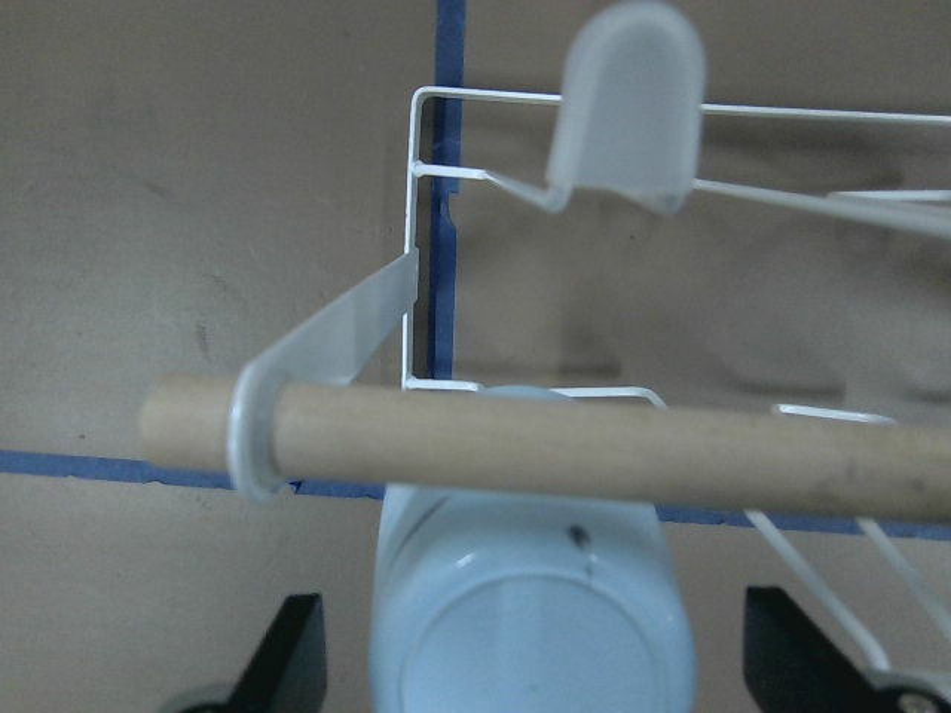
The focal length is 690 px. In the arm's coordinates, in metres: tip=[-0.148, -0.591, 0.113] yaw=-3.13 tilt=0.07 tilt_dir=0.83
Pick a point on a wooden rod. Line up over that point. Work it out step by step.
Wooden rod: pixel (358, 434)
Spot straight below the gripper: (523, 453)
Gap right in the picture ≈ -0.023 m
Gap up in the picture ≈ 0.059 m
Picture right, in the arm's axes = (cos(yaw), sin(yaw)) = (cos(-3.13), sin(-3.13)) = (-1.000, -0.012)
Picture up, in the arm's axes = (-sin(yaw), cos(yaw)) = (0.012, -1.000)
Move = gap right * picture right + gap up * picture up = -0.023 * (-1.000, -0.012) + 0.059 * (0.012, -1.000) = (0.024, -0.059) m
Target = tip + move = (-0.148, -0.591) + (0.024, -0.059) = (-0.124, -0.650) m
Length of the move = sqrt(0.024^2 + (-0.059)^2) = 0.064 m
Already lined up (within 0.02 m)? 0.064 >= 0.02, so no
